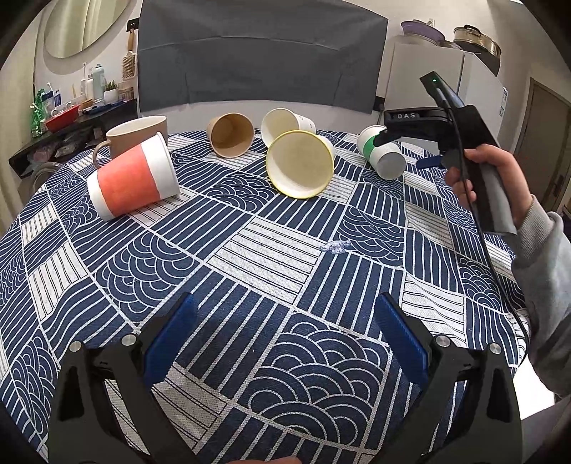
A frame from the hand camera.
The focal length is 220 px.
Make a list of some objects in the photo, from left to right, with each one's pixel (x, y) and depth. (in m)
1. beige mug: [122, 137]; 0.207 m
2. red and white cup: [144, 175]; 0.169 m
3. brown paper cup: [230, 135]; 0.322 m
4. white paper cup: [277, 122]; 0.327 m
5. yellow rimmed paper cup: [299, 164]; 0.234 m

